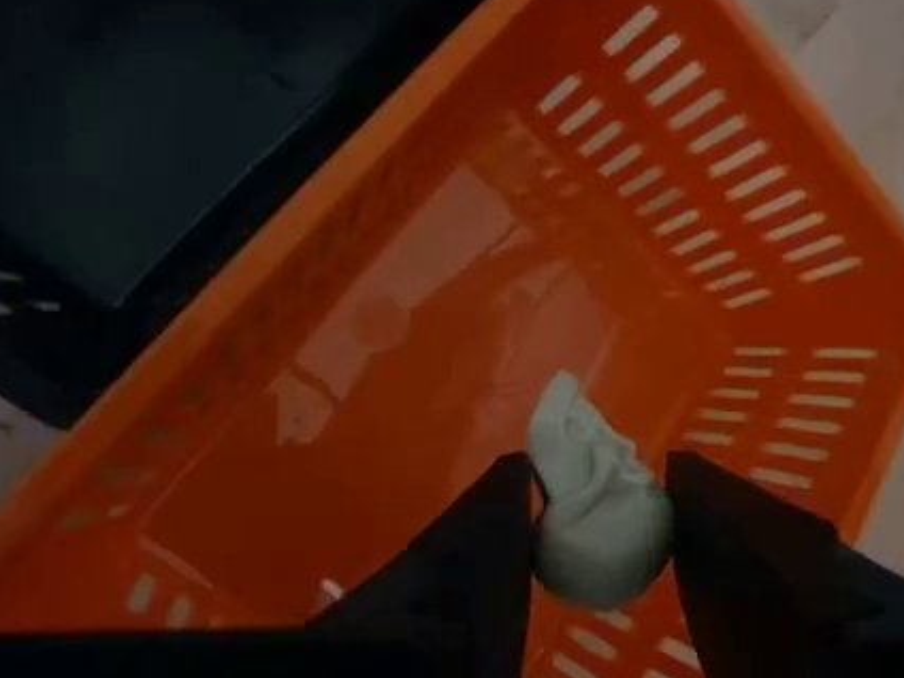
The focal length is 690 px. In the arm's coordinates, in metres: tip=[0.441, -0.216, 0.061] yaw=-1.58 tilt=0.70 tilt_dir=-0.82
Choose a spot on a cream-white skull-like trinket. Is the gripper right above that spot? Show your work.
Cream-white skull-like trinket: pixel (593, 510)
Where the gripper would land: (464, 467)
Gap right in the image: about -0.011 m (as if seen from straight overhead; perspective puts the point's pixel right of the landing spot)
Gap up in the image: about -0.003 m
Image right, in the arm's axes = (cos(yaw), sin(yaw)) = (cos(-1.58), sin(-1.58)) = (-0.009, -1.000)
Image up, in the arm's axes = (-sin(yaw), cos(yaw)) = (1.000, -0.009)
Move = gap right * image right + gap up * image up = -0.011 * (-0.009, -1.000) + (-0.003) * (1.000, -0.009) = (-0.003, 0.011) m
Goal = tip + move = (0.441, -0.216) + (-0.003, 0.011) = (0.438, -0.205) m
Length of the move = sqrt((-0.003)^2 + 0.011^2) = 0.011 m
Lined up (within 0.02 m)? 0.011 < 0.02, so yes
